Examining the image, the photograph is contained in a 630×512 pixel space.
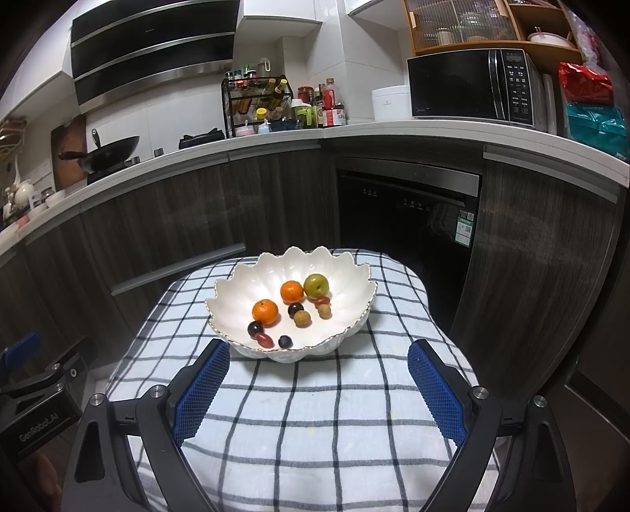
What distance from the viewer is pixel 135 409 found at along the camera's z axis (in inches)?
2.19

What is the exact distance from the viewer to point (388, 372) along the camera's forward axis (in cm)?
29.7

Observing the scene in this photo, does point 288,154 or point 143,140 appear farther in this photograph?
point 143,140

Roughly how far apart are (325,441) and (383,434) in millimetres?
65

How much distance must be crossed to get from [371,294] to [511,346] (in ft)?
1.39

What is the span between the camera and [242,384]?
302 mm

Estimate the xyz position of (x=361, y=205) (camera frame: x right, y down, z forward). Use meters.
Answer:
(0.154, -0.236, 0.833)

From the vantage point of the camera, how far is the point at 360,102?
0.90 m

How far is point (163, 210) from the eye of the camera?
684 mm

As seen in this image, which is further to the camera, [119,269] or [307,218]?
[307,218]

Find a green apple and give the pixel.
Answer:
(315,285)

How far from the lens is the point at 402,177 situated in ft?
2.01

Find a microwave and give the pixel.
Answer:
(472, 84)

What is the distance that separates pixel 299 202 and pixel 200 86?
92.0cm

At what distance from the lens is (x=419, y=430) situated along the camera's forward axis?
0.21 metres

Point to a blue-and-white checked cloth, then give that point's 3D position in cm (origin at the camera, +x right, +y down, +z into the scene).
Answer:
(315, 413), at (-0.4, 17.1, 25.8)

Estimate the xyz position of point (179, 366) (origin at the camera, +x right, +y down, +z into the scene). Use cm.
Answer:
(-22.6, 15.3, 32.6)

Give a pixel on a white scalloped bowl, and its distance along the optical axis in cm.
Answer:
[244, 284], 46.5 cm

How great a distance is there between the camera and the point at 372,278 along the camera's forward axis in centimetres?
50.3

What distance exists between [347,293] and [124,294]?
32.80 inches

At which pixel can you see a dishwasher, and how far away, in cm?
[405,220], 66.9 cm

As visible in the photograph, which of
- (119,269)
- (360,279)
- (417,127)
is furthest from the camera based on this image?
(119,269)
